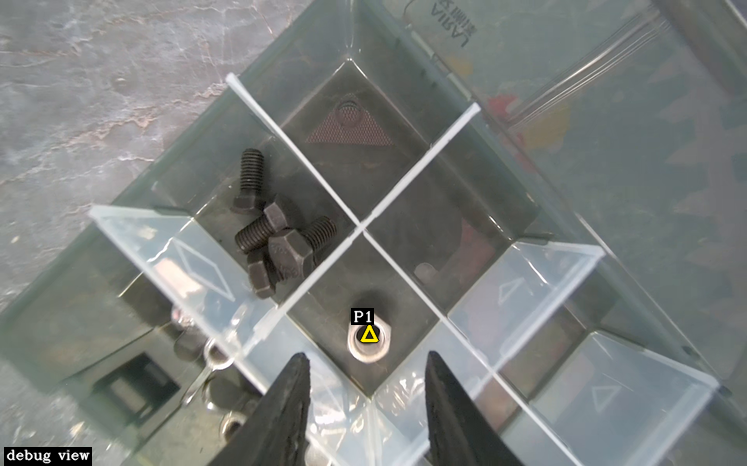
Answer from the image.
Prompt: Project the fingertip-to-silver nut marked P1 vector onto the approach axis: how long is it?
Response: 45 mm

